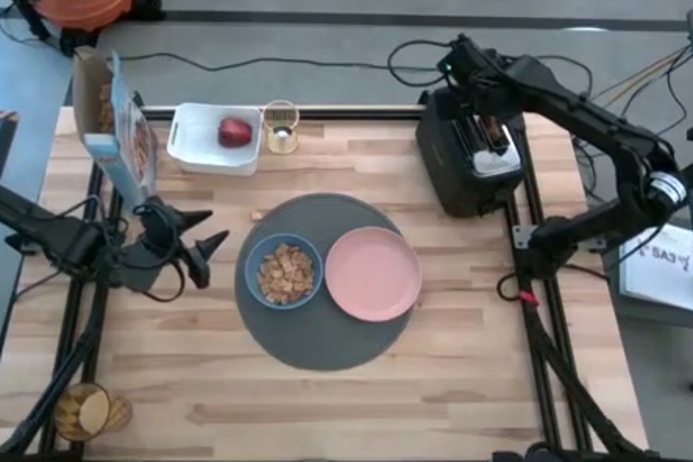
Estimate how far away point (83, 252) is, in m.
0.74
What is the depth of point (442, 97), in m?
0.92
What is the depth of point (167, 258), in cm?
80.5
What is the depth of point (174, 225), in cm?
76.8
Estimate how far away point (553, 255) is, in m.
0.90
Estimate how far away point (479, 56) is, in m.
0.79
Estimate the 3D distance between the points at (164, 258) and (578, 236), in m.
0.69
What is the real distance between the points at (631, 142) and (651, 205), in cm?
9.1
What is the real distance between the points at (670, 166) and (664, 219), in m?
0.08
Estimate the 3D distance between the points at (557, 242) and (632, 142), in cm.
28.0
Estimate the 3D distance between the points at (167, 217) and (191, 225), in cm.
11.5
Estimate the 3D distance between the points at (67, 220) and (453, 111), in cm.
68.4
